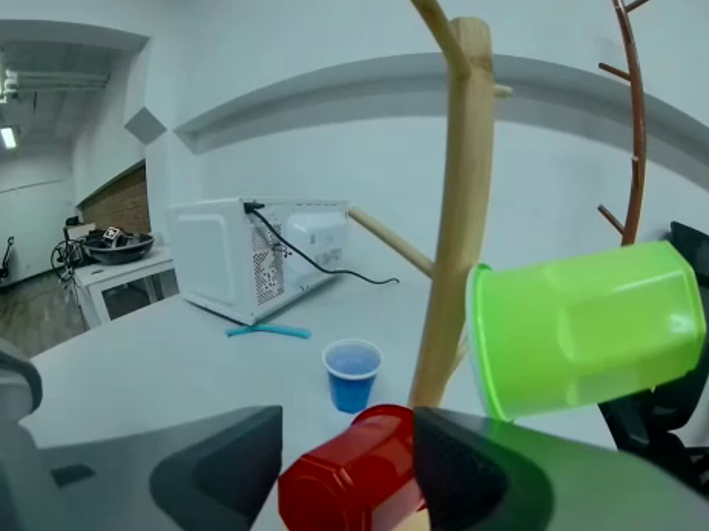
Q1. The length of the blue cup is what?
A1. 3.4 inches

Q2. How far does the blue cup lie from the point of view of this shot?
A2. 11.6 inches

